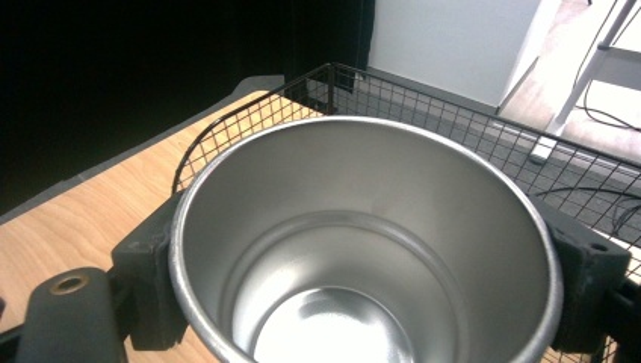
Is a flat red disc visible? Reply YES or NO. NO.
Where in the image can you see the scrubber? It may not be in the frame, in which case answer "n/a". n/a
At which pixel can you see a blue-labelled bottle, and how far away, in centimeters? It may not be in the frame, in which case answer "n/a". n/a
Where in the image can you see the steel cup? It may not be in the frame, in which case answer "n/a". [363, 250]
